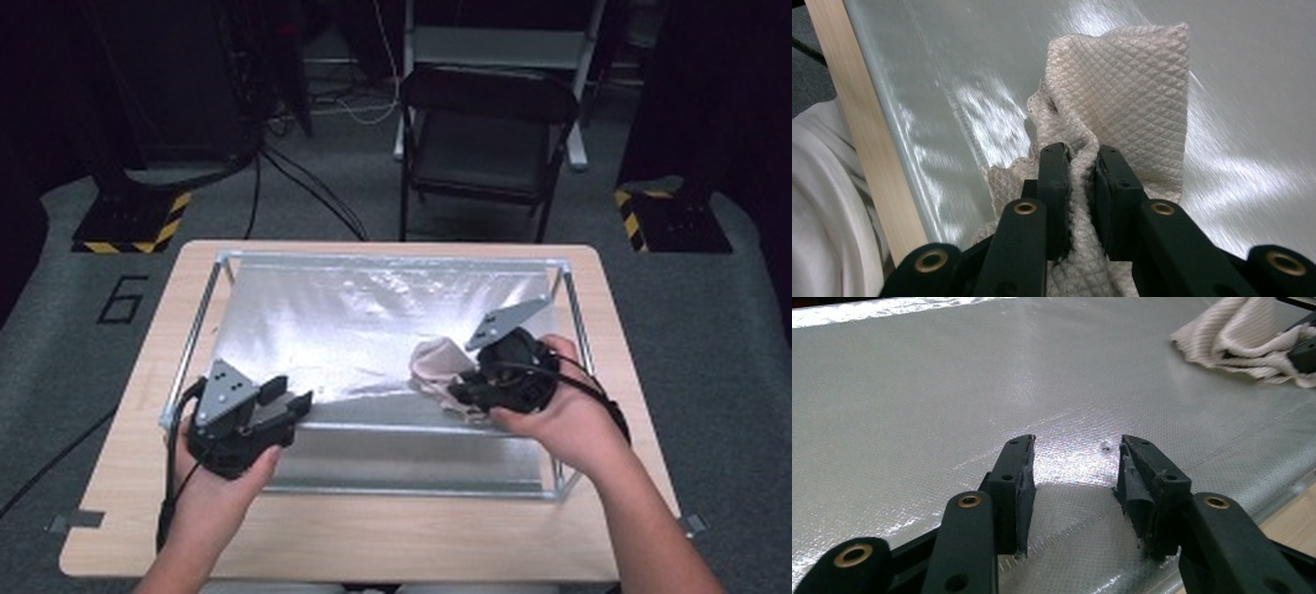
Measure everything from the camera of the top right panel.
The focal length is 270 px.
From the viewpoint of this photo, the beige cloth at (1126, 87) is 14.6cm away.
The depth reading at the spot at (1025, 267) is 5.5cm.
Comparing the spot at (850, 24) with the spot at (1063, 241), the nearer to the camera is the spot at (1063, 241).
